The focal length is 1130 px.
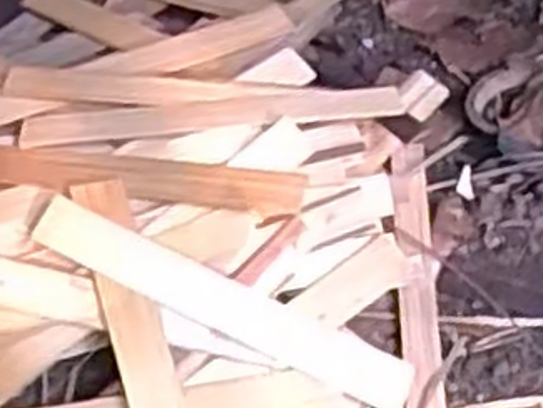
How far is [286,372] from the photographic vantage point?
0.648 m

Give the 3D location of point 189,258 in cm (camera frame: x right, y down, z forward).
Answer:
(-4.6, 3.1, 65.1)

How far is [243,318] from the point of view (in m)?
0.651

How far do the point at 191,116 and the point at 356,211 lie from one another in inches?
4.57

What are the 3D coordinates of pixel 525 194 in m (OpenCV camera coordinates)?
(0.168, -0.006, 0.742)

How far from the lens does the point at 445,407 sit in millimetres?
648

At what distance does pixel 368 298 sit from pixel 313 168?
0.083 meters

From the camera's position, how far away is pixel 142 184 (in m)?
0.651

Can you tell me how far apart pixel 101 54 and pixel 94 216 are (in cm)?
15.5

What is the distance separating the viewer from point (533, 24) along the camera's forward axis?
2.777 ft

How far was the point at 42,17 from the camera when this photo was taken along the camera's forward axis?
800 millimetres

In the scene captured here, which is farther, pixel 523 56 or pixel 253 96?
pixel 523 56

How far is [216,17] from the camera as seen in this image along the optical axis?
2.635 feet

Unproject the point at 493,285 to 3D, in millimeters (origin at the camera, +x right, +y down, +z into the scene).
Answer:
(138, 50, 700)

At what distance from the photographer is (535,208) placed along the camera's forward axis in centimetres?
73.3

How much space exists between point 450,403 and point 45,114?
0.297m

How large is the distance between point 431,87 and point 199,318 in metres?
0.225

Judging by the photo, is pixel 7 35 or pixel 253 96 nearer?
pixel 253 96

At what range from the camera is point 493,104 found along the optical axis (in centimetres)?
79.6

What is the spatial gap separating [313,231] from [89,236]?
128 mm
